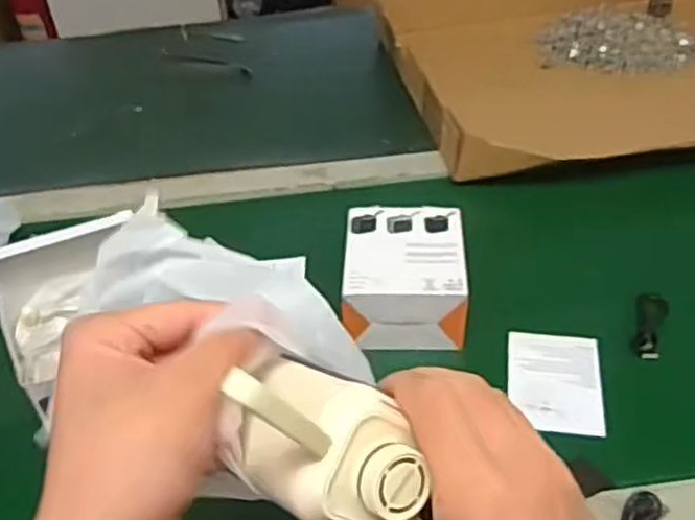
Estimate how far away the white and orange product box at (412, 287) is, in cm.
61.5
